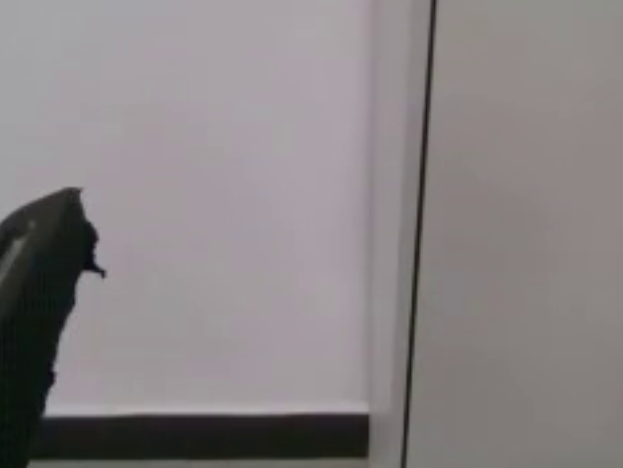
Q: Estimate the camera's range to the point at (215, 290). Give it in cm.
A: Around 93.9cm.
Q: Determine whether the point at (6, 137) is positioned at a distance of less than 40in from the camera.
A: yes
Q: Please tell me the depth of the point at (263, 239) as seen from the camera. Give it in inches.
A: It's roughly 35.4in from the lens.
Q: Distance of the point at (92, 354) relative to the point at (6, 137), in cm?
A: 27.7cm
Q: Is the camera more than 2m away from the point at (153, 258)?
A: no
